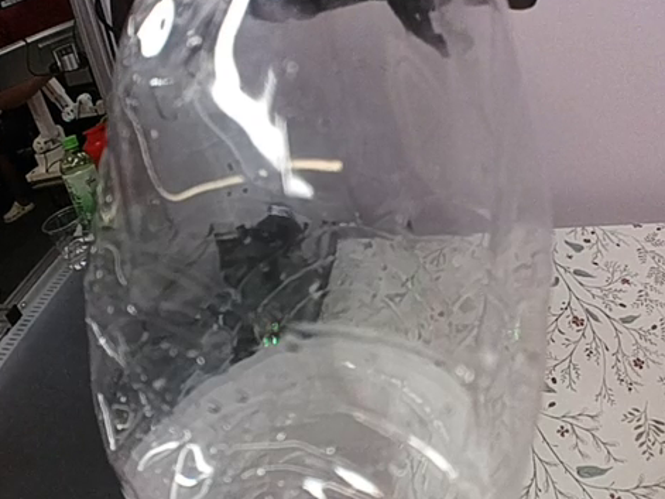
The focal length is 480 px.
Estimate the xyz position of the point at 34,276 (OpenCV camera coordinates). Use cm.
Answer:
(-56.0, 5.1, 78.6)

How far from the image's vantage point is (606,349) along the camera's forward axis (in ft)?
1.521

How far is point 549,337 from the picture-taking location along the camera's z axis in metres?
0.495

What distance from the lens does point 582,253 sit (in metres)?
0.601

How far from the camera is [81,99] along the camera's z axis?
1.079 meters

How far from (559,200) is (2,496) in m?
0.858

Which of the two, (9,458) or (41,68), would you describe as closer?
(9,458)

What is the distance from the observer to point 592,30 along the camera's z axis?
1.770ft

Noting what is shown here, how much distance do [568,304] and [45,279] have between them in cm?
83.9

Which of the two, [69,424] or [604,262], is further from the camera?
[604,262]

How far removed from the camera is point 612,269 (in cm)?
56.4

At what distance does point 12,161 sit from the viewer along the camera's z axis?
3012mm

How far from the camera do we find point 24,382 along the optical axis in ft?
1.829

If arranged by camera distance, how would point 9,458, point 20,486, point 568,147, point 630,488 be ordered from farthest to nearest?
point 568,147 > point 9,458 > point 20,486 > point 630,488

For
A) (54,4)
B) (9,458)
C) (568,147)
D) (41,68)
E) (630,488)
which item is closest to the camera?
(630,488)

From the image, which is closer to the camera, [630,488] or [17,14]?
[630,488]

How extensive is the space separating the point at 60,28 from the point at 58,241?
16.24 inches

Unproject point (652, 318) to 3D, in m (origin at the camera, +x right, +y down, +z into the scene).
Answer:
(0.381, 0.082, 0.481)

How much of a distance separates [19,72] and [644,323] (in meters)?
1.125

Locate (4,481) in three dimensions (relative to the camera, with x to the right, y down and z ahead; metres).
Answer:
(-0.376, 0.271, 0.423)

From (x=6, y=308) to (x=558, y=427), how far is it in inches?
31.91

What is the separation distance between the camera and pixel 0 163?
2.996m

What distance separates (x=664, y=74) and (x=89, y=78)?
100.2cm
